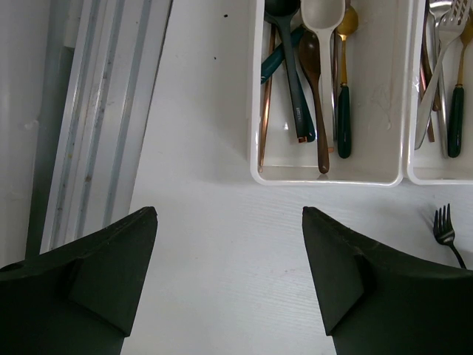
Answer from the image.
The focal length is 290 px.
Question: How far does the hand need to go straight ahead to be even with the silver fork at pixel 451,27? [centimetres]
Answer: 27.9 centimetres

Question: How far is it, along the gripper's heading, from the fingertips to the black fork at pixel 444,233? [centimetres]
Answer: 9.8 centimetres

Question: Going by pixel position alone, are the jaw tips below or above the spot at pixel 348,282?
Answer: above

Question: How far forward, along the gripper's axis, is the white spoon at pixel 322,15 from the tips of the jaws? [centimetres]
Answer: 24.2 centimetres

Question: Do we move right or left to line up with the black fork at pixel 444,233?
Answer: right

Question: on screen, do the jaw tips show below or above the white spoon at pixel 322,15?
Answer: below

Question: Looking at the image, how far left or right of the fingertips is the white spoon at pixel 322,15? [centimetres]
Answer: right by 9.4 centimetres

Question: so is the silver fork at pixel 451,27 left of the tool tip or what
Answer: no

